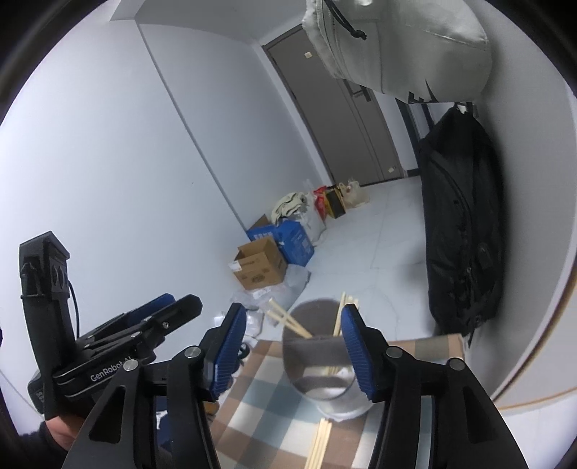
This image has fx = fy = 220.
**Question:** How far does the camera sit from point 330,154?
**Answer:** 2.357 meters

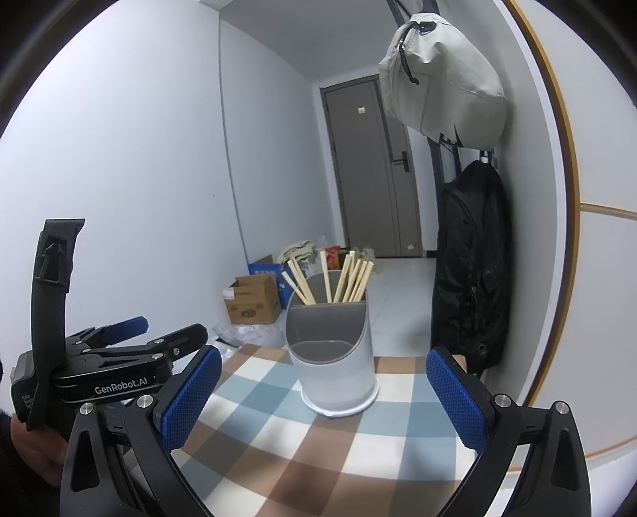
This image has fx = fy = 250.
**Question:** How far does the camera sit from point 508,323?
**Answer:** 0.388 meters

